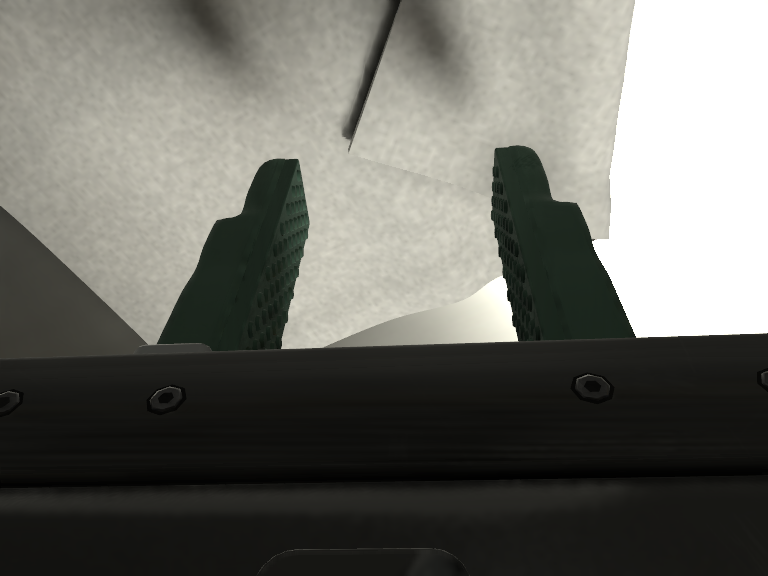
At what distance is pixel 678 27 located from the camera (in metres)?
0.18

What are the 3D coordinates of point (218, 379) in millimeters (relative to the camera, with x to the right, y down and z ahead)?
(-21, 11, 77)

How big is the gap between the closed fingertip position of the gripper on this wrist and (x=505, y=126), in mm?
48

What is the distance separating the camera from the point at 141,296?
24.2 cm

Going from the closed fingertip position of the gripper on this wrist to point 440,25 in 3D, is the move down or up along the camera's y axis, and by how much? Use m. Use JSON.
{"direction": "up", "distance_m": 0.046}

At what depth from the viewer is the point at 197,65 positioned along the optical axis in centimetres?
18.6

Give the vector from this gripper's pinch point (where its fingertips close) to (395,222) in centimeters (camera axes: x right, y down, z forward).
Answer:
(0.0, 0.4, 5.2)

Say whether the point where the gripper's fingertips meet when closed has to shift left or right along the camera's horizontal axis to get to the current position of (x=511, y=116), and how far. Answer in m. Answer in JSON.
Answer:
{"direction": "right", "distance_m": 0.035}

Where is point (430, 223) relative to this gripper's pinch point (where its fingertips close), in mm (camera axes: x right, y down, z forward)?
(12, 4, 51)

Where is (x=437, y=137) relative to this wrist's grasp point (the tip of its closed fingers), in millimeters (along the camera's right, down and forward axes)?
(13, -20, 29)

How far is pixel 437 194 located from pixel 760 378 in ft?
0.48

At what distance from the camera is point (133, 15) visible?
0.18 meters

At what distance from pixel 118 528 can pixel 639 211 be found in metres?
0.20

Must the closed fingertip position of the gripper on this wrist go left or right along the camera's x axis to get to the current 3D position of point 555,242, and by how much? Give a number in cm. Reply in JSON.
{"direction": "right", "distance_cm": 2.9}

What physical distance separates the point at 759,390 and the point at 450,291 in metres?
0.16

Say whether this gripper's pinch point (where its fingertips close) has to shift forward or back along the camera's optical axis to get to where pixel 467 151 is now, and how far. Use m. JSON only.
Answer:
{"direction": "forward", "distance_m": 0.031}

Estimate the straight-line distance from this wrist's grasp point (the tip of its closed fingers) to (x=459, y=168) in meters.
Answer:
0.04

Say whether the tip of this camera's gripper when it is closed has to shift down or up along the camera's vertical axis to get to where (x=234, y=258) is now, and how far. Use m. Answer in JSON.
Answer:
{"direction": "down", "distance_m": 0.021}

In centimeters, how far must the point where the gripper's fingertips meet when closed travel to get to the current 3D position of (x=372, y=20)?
5.3

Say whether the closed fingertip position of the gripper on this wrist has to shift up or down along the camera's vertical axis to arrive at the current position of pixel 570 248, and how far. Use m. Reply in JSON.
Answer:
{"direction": "down", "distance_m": 0.019}
